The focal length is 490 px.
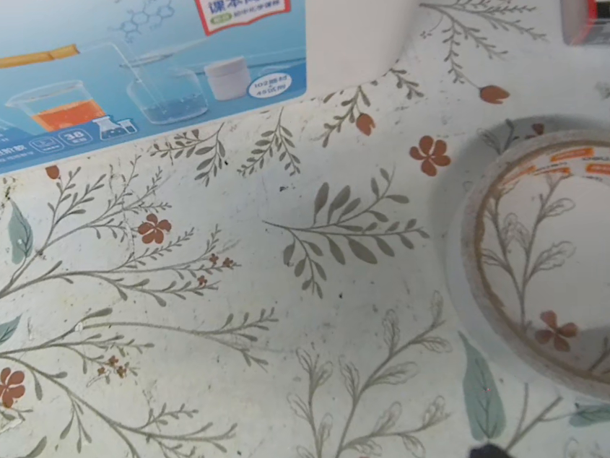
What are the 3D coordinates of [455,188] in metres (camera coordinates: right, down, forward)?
(0.061, -0.017, 0.219)

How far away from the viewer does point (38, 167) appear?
8.96 inches

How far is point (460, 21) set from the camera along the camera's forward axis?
0.790ft

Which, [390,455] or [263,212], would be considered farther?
[263,212]

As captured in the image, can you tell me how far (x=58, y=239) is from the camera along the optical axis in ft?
0.714

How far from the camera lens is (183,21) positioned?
0.480 feet

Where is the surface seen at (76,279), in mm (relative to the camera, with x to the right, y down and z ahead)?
(-106, 22, 212)

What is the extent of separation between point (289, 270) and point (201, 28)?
0.101 meters

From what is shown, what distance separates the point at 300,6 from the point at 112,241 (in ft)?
0.425

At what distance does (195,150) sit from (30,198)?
8.6 centimetres

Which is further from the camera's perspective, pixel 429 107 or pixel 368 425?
pixel 429 107

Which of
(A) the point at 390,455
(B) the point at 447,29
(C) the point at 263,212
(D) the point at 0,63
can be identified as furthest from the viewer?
(B) the point at 447,29

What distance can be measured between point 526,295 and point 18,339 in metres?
0.215

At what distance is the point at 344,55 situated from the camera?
196mm

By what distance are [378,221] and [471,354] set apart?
5.9cm

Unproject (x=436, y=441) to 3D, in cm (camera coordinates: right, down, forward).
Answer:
(4.6, 7.2, 19.4)

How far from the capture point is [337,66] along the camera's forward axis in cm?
20.2

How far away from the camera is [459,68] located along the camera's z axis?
234 millimetres

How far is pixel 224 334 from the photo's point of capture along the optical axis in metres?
0.205

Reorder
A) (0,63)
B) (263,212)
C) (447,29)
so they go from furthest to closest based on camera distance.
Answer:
(447,29), (263,212), (0,63)

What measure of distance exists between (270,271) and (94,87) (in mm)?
100

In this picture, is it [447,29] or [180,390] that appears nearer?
[180,390]

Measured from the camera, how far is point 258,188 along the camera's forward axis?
0.221 m
